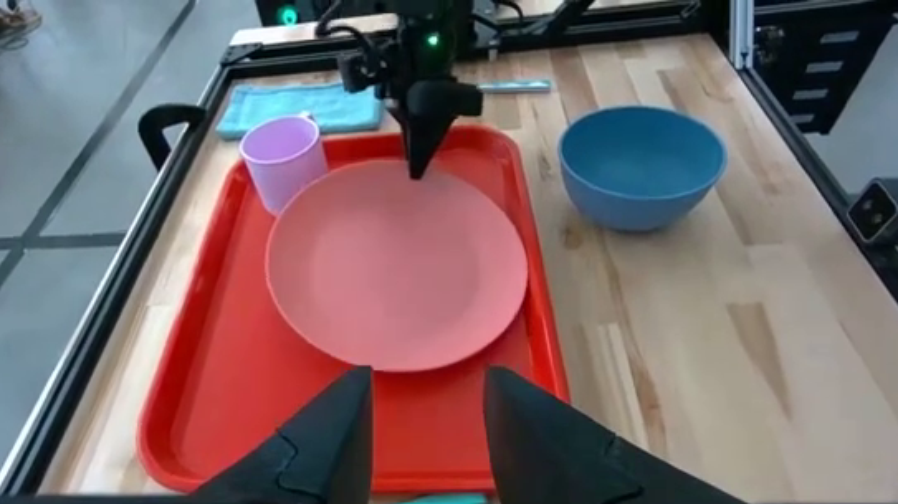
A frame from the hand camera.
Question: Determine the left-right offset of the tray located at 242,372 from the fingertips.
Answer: 14.4 cm to the left

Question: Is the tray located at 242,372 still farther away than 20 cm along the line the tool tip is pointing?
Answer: Yes

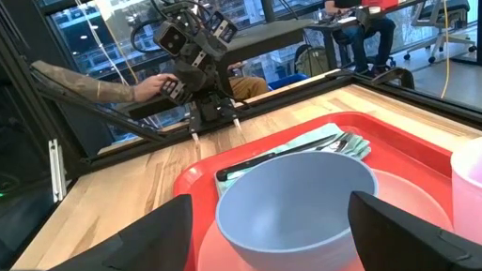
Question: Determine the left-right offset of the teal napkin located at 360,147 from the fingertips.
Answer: 16.4 cm to the right

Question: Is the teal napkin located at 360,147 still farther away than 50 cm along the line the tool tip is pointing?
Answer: No

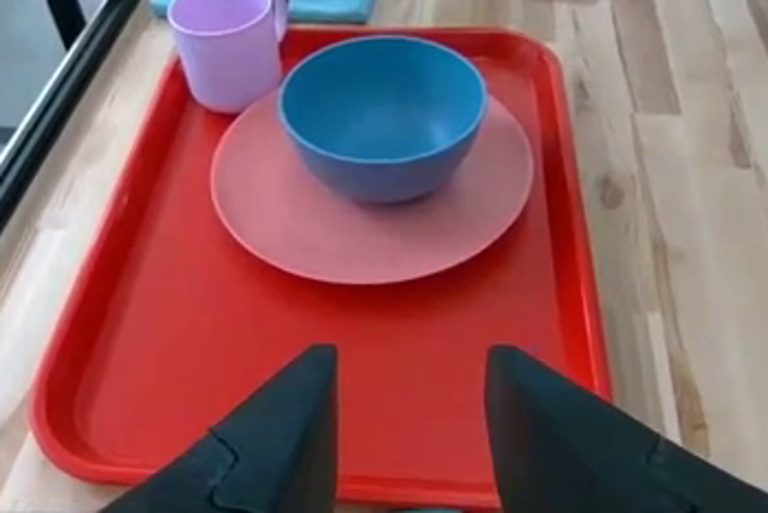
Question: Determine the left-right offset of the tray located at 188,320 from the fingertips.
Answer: 12.7 cm to the left

